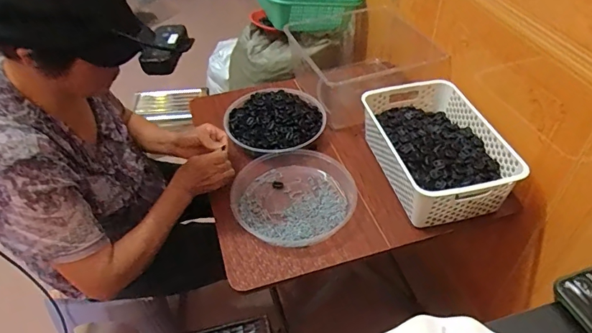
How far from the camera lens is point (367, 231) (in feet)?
2.619

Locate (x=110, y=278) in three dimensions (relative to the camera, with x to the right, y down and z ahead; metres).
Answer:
(-0.316, 0.190, 0.737)

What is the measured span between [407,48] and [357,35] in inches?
11.42

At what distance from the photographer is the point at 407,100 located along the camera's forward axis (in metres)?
0.958

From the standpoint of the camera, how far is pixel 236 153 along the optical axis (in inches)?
37.80

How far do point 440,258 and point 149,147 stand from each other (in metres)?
0.790

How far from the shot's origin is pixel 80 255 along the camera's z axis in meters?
0.689

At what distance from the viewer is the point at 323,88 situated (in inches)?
41.50

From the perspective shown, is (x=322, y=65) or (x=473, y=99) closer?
(x=473, y=99)

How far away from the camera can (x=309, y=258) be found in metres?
0.760

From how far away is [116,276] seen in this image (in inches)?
29.25

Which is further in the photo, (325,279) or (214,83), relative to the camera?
(214,83)

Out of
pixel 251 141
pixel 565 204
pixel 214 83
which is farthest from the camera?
pixel 214 83

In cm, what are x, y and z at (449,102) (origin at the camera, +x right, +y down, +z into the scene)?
(33.3, -13.8, 93.8)

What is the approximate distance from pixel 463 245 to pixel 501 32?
545 millimetres

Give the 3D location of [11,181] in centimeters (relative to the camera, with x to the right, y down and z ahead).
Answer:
(-40.6, 2.1, 61.5)

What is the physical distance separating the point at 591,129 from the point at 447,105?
32.3cm

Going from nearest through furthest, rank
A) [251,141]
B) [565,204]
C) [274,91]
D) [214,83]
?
1. [565,204]
2. [251,141]
3. [274,91]
4. [214,83]

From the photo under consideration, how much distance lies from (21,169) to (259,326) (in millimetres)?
529

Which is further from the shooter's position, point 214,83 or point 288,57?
point 214,83

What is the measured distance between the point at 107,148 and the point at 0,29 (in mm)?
289

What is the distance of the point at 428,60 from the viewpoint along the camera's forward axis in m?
0.983

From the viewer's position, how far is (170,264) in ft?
3.203
